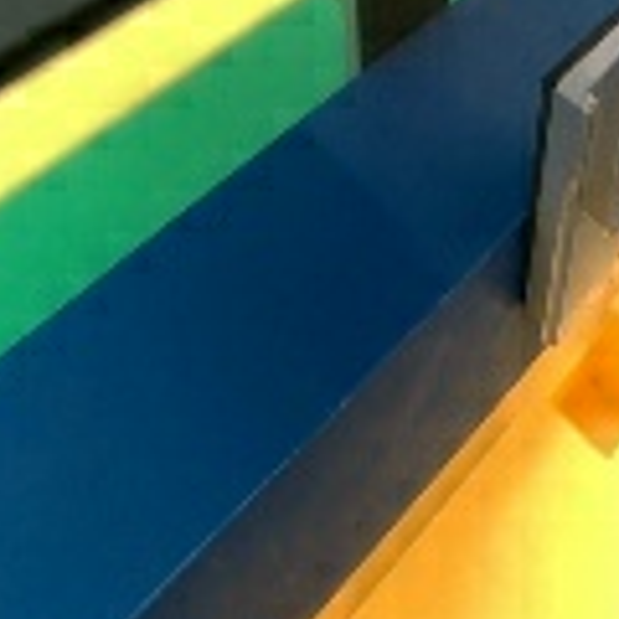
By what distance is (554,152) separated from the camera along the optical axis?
4.21 inches

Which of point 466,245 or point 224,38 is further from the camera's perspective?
point 224,38

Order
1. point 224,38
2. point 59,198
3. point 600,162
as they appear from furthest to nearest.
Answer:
point 224,38 > point 59,198 > point 600,162

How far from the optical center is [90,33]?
372 millimetres

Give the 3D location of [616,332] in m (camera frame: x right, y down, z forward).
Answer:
(0.089, 0.005, 0.224)

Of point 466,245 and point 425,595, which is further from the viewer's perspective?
point 425,595

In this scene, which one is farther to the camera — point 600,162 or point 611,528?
point 611,528

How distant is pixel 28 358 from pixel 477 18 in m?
0.088

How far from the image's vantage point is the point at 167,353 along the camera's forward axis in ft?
0.360

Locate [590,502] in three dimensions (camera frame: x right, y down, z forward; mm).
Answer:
(69, 36, 191)

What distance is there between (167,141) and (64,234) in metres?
0.033

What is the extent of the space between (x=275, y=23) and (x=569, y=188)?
14.9 centimetres

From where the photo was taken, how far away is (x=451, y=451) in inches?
5.46

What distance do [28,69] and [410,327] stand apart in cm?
29.2

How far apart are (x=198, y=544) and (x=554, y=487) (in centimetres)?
12.3

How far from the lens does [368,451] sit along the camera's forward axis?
0.376 ft

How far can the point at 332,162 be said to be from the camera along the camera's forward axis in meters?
0.128

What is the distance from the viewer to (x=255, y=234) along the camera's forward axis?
120 mm

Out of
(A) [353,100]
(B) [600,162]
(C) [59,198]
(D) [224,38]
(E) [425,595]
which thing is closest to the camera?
(B) [600,162]

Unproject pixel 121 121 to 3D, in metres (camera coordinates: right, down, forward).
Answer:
(-0.048, -0.037, 0.222)

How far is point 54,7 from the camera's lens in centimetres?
36.3

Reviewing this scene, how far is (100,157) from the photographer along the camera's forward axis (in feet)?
0.706

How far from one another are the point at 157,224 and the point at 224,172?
20mm
